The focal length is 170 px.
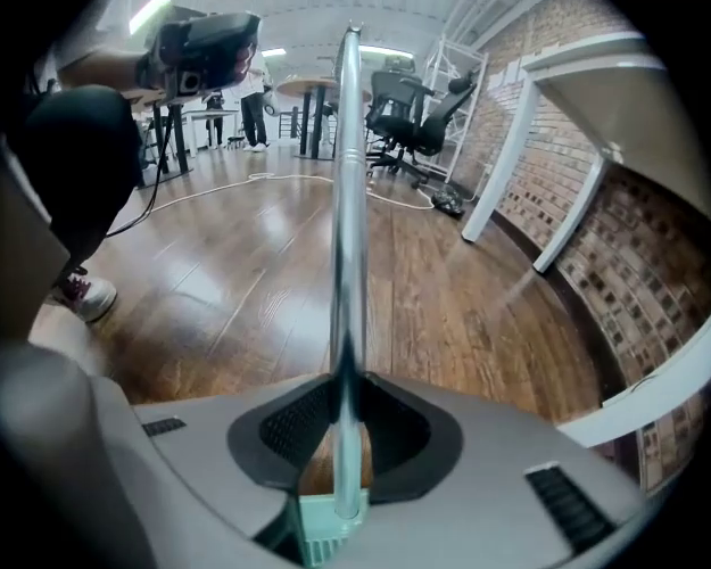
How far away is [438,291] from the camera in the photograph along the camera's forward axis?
376 mm

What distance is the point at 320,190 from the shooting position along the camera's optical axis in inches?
28.45

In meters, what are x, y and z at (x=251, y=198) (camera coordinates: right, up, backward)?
(-0.402, 0.335, -0.562)

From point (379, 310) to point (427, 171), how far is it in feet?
8.364

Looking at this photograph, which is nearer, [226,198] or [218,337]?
[218,337]

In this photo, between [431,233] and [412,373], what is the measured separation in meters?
0.533

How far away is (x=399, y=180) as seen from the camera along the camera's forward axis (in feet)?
4.274

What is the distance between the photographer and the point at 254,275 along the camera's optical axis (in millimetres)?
308

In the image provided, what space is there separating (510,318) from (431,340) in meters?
0.289

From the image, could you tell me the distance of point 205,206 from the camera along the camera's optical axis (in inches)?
18.84

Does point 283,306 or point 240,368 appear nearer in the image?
point 240,368

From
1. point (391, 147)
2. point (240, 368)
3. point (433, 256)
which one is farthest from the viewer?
point (391, 147)

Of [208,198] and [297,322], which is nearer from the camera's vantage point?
[297,322]

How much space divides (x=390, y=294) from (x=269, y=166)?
1.283 meters

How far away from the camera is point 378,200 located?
29.64 inches

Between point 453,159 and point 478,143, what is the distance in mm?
553

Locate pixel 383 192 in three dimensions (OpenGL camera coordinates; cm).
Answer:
(16.0, 51.3, -88.4)

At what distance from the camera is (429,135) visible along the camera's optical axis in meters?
0.959

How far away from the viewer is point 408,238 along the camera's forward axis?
537 mm

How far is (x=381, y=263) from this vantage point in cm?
41.1

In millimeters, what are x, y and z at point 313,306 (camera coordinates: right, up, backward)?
(-73, -38, -288)

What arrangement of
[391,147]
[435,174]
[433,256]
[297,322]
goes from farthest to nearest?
1. [435,174]
2. [391,147]
3. [433,256]
4. [297,322]

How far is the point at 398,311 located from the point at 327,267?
0.173 m
